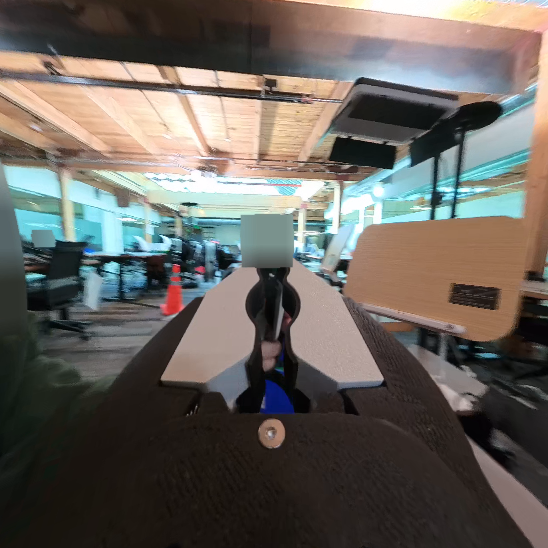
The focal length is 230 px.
Question: Which has the lower depth value, the spot at <539, 376> or the spot at <509, 110>?
A) the spot at <509, 110>
B) the spot at <539, 376>
Answer: B)

Question: How far from the camera would you say the spot at <476, 368> is?
A) 1.93m
B) 3.08m
C) 0.75m
D) 1.21m
Answer: A)

Question: For my depth test, please say which of the spot at <163, 371> and the spot at <500, 211> is the farther object.
A) the spot at <500, 211>
B) the spot at <163, 371>
Answer: A)

Question: Estimate the camera's range to the spot at <91, 372>.
A) 1.16m
B) 1.80m
C) 0.48m
D) 0.74m
Answer: B)

Question: How far away from the viewer does the spot at <515, 84> sit?
A) 1.26m
B) 0.46m
C) 2.09m
D) 0.76m
Answer: C)

